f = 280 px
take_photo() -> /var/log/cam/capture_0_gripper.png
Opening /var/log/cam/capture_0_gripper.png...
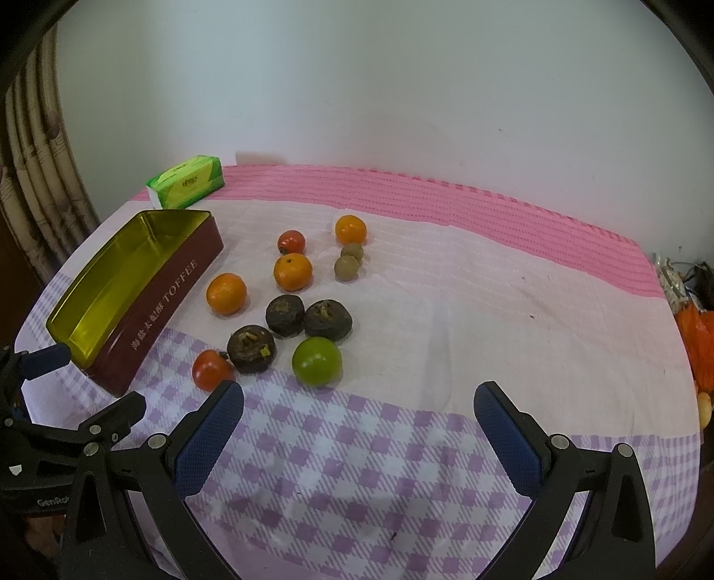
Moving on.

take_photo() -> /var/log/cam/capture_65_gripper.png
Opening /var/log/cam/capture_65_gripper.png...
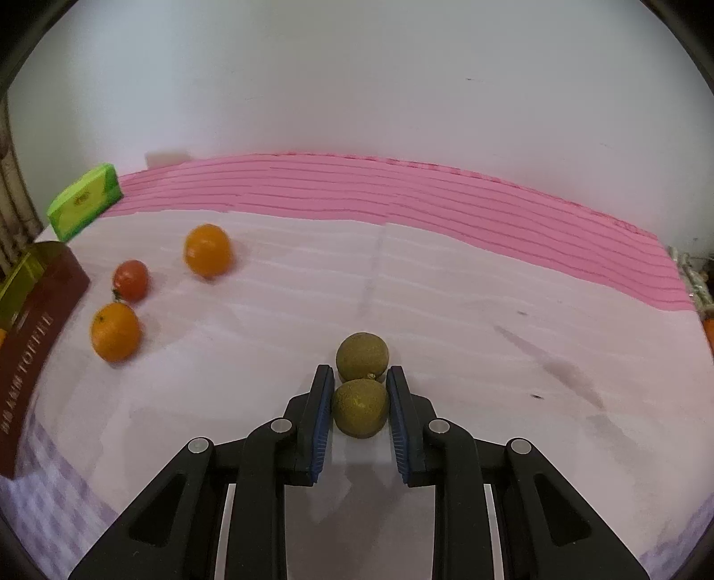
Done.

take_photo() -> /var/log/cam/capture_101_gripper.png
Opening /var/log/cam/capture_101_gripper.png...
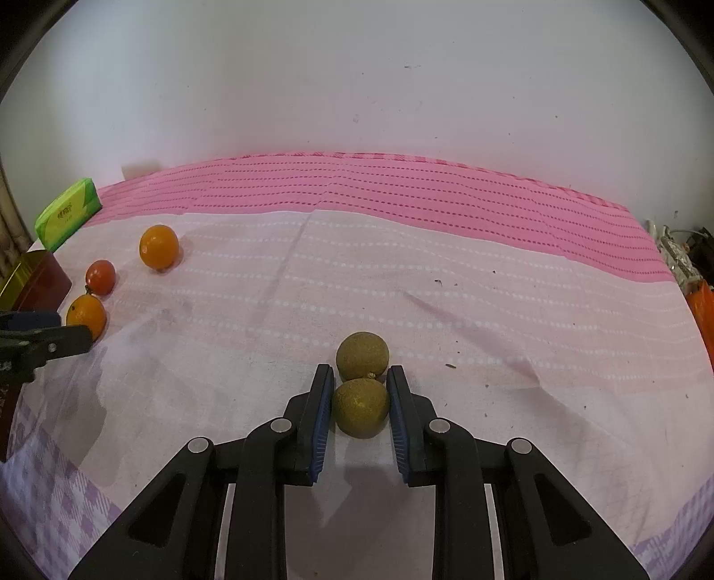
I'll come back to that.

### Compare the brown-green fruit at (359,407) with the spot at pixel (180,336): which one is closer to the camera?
the brown-green fruit at (359,407)

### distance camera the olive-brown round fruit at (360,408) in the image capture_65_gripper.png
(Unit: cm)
10.1 centimetres

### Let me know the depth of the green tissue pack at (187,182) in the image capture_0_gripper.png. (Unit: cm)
37.1 centimetres

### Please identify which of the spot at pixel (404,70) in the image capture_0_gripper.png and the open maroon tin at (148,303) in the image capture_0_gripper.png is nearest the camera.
the open maroon tin at (148,303) in the image capture_0_gripper.png

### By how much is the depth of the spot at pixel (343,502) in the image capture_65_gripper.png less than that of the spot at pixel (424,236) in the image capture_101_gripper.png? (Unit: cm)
11.0 centimetres

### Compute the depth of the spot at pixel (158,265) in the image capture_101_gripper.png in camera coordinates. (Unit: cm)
16.7 centimetres

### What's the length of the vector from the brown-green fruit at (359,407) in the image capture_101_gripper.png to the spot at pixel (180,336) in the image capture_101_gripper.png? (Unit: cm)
11.7 centimetres

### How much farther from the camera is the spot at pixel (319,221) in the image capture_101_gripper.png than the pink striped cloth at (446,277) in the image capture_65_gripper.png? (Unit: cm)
3.3 centimetres

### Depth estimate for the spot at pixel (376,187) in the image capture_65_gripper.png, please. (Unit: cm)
25.2 centimetres

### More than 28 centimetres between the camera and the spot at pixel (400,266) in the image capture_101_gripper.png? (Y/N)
N

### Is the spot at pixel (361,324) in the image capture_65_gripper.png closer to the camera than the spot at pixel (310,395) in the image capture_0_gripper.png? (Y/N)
Y

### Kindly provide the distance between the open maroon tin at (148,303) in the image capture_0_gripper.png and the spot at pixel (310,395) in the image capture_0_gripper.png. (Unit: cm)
18.0 centimetres

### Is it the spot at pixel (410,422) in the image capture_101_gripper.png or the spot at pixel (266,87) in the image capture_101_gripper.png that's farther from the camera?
the spot at pixel (266,87) in the image capture_101_gripper.png

